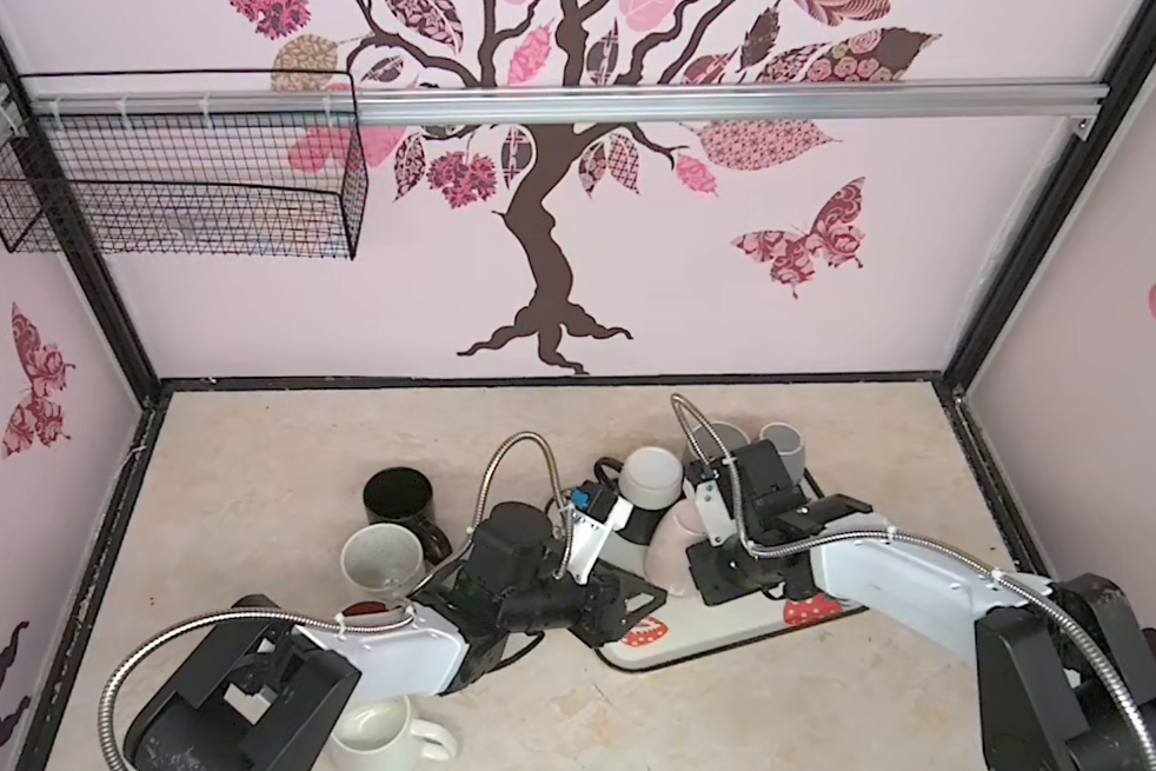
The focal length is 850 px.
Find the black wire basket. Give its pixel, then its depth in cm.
(135, 163), 96.2 cm
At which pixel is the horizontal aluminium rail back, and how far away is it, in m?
(522, 102), 0.945 m
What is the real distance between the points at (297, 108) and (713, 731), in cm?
80.9
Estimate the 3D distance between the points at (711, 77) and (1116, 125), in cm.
45.6
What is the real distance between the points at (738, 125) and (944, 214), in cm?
33.2
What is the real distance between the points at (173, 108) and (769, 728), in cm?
92.5
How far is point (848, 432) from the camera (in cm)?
118.5
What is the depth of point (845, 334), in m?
1.232
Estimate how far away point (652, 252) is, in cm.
113.7
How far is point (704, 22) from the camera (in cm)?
90.1
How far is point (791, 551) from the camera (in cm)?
68.1
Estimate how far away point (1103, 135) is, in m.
0.957
